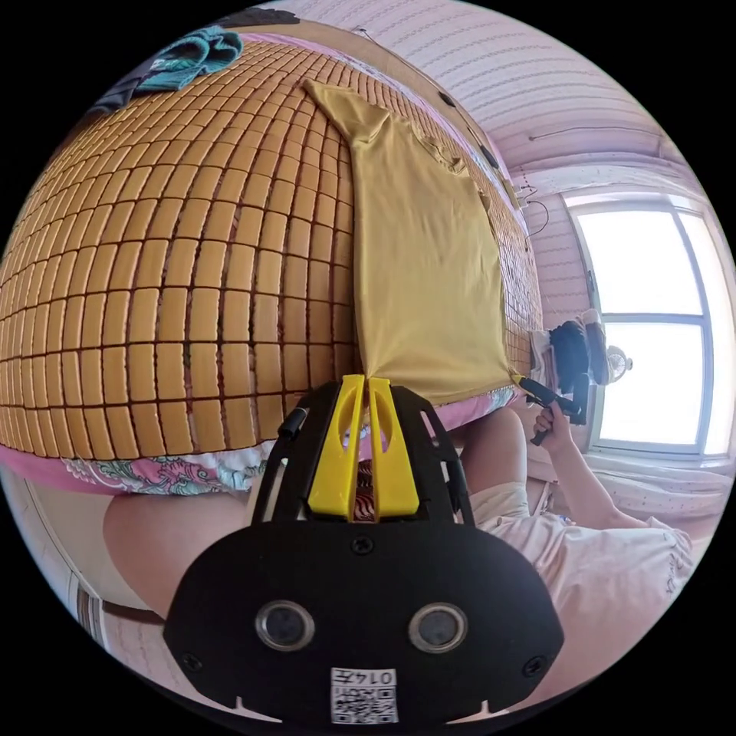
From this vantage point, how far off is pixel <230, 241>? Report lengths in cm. around 16.5 cm
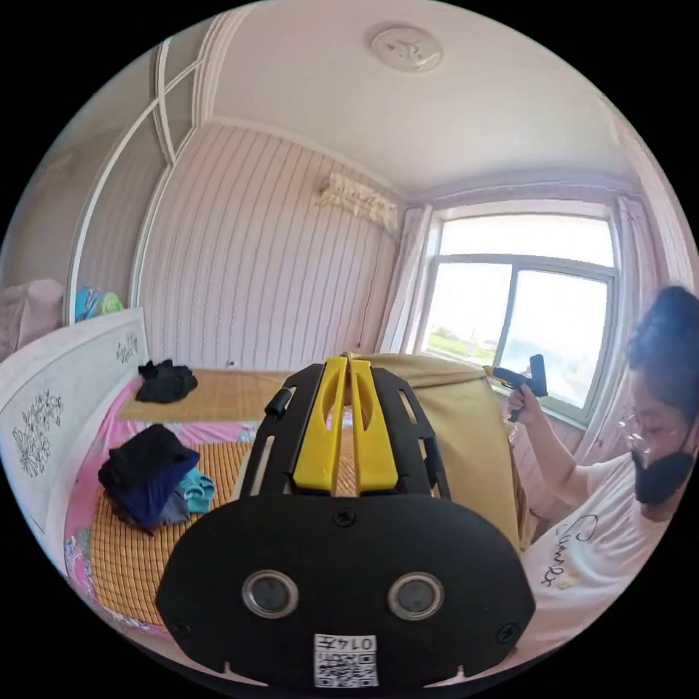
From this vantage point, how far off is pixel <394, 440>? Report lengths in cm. around 7.4 cm
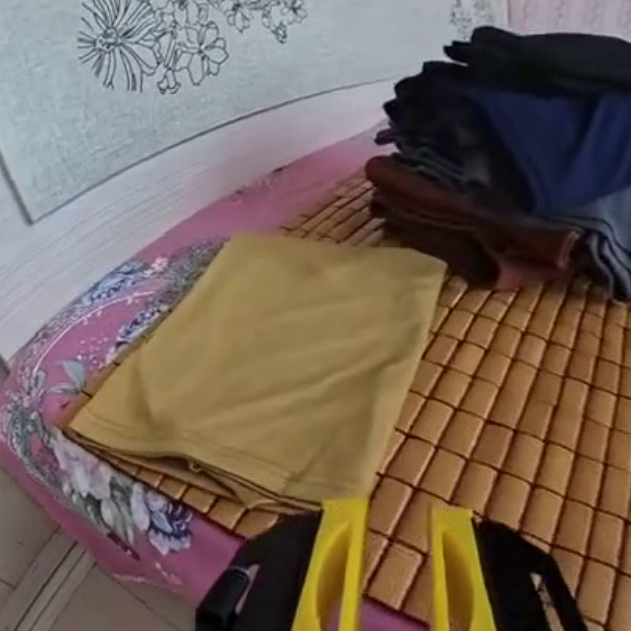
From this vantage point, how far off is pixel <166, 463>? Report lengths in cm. around 37.3 cm
